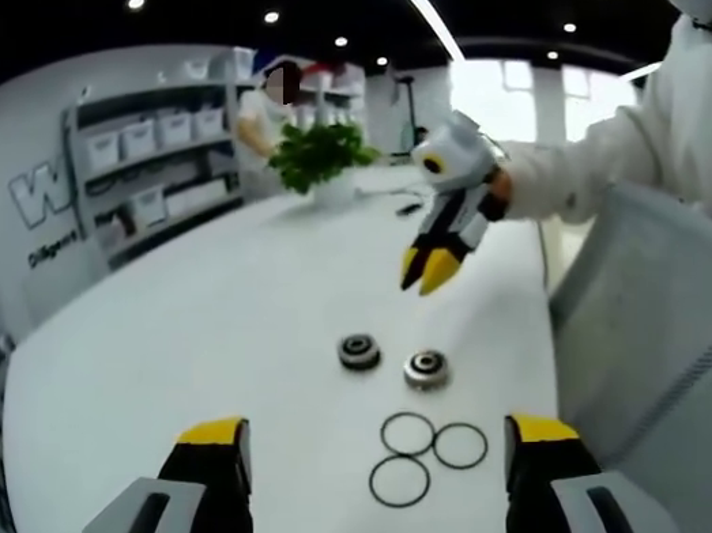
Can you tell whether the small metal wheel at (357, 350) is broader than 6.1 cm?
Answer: no
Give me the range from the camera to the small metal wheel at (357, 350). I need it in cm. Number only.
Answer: 28.2
